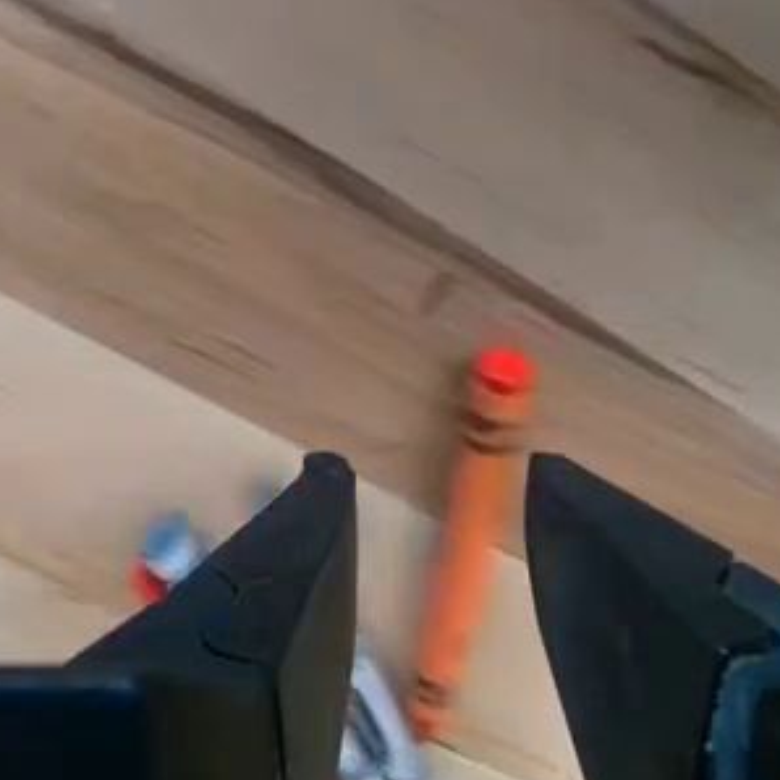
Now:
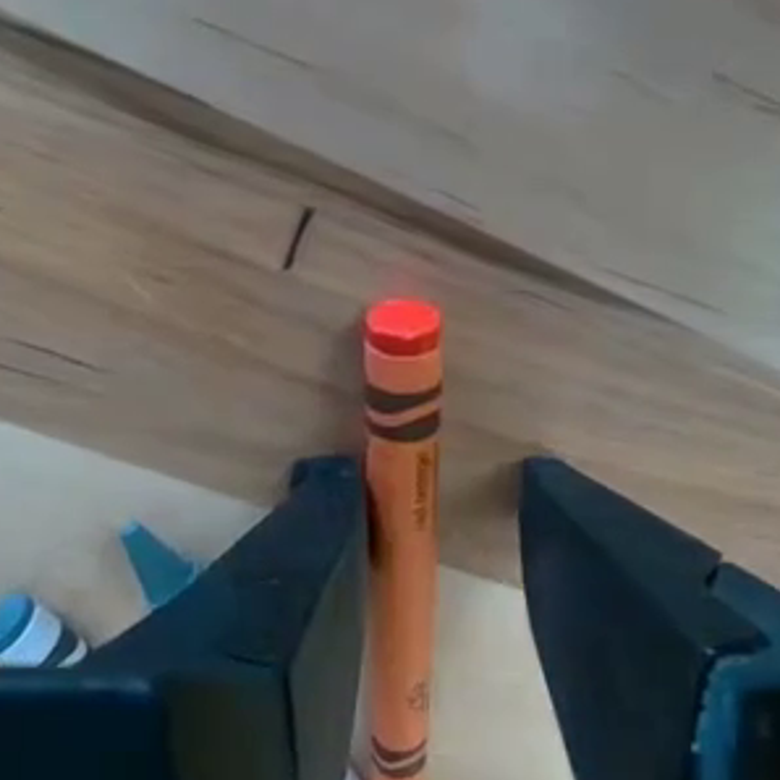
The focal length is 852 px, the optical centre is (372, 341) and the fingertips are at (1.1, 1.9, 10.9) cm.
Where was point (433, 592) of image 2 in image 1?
[489, 570]
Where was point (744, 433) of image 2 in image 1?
[754, 488]
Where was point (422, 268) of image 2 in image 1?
[526, 330]
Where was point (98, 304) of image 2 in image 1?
[278, 320]
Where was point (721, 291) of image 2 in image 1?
[755, 383]
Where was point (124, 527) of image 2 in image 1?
[262, 482]
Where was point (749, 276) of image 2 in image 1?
out of view
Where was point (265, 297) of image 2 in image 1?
[403, 333]
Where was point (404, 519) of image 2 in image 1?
[479, 513]
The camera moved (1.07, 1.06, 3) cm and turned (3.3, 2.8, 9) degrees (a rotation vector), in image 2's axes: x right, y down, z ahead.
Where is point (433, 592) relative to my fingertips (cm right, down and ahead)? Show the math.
In image 1: (489, 570)
Lens distortion: small
With the camera's turn undone = (489, 570) rotated by (-3.3, -2.8, -9) degrees = (487, 603)
Parallax in x = 487 - 433 = 54 px
Pixels from centre = 487 - 372 = 115 px
Depth = (focal length × move right - pixels from centre × move ahead) / parallax = (852 × 1.07 - 115 × 3) / 54 = (911.64 - 345) / 54 = 566.64 / 54 = 10.5 cm
Right of the camera = (x - centre x) × depth / focal length = (433 - 372) × 10.5 / 852 = 0.8 cm
Down from the camera = (y - centre y) × depth / focal length = (592 - 341) × 10.5 / 852 = 3.1 cm
Offset = (right, down, depth) - fingertips = (0.8, 3.1, 10.5) - (1.1, 1.9, 10.9) = (-0.3, 1.2, -0.4) cm
If I closed now, would that point be between the fingertips? maybe
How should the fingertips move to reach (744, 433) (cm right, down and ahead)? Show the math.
In image 1: (754, 488)
Lens distortion: small
With the camera's turn undone = (754, 488) rotated by (-3.3, -2.8, -9) degrees = (730, 477)
Parallax in y = 477 - 433 = 44 px
Pixels from centre = 477 - 341 = 136 px
Depth = (focal length × move down - pixels from centre × move ahead) / parallax = (852 × 1.06 - 136 × 3) / 44 = (903.12 - 408) / 44 = 495.12 / 44 = 11.3 cm
Right of the camera = (x - centre x) × depth / focal length = (744 - 372) × 11.3 / 852 = 4.9 cm
Down from the camera = (y - centre y) × depth / focal length = (433 - 341) × 11.3 / 852 = 1.2 cm
Offset = (right, down, depth) - fingertips = (4.9, 1.2, 11.3) - (1.1, 1.9, 10.9) = (3.8, -0.7, 0.4) cm
If I closed now, would that point be between the fingertips? maybe
